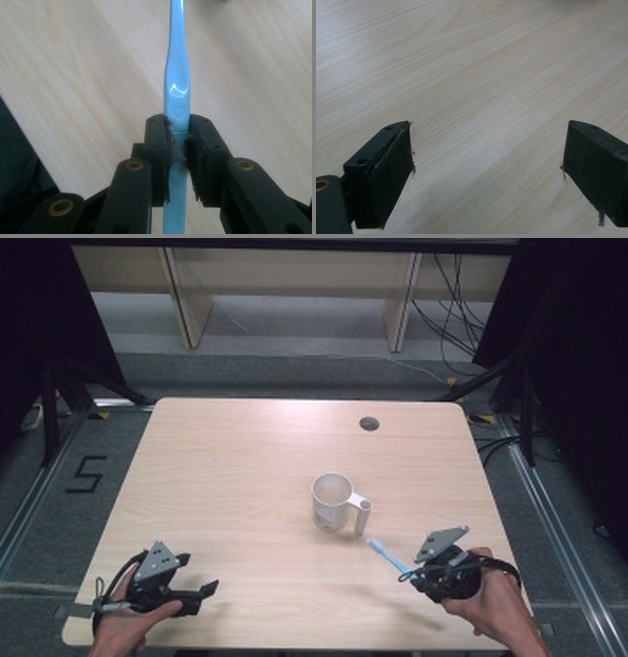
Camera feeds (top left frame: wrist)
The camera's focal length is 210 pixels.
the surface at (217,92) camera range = 189 mm.
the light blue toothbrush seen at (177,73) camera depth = 95 mm.
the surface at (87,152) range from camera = 174 mm.
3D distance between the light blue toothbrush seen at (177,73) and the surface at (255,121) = 125 mm.
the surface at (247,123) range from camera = 188 mm.
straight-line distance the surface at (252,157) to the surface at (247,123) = 30 mm.
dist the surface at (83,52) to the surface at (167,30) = 77 mm.
